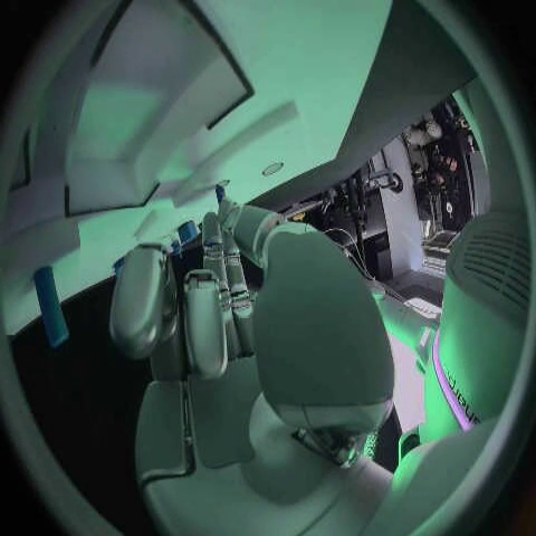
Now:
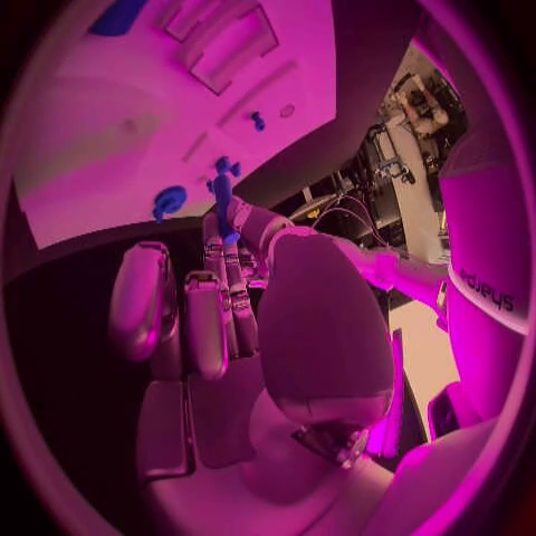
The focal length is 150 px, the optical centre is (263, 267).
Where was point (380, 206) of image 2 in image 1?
[367, 216]
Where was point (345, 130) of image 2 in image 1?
[344, 163]
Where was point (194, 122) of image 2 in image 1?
[135, 208]
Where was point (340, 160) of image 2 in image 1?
[333, 182]
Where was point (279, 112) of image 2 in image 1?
[263, 168]
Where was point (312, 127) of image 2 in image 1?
[305, 169]
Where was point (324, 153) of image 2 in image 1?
[316, 182]
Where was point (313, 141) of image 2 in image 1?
[305, 177]
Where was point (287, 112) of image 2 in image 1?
[275, 166]
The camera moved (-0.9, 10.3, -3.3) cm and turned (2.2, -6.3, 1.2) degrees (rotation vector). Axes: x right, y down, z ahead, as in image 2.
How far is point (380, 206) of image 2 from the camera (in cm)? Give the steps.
In image 1: (367, 216)
Lens distortion: too large to triangulate
Depth by eye ≈ 113.6 cm
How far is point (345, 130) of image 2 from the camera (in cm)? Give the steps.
In image 1: (344, 163)
Lens distortion: too large to triangulate
Depth by eye ≈ 27.7 cm
